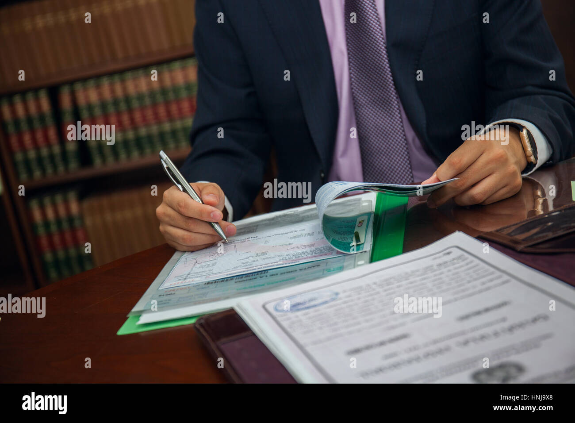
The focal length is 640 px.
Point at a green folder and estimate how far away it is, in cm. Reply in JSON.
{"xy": [381, 250], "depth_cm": 61.7}
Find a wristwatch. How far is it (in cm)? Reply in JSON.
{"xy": [526, 145], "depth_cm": 76.4}
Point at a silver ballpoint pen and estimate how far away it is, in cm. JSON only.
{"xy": [185, 187], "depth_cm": 76.2}
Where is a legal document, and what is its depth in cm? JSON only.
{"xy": [255, 262], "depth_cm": 65.3}
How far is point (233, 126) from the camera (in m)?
1.057
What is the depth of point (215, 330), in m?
0.514
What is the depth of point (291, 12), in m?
0.994
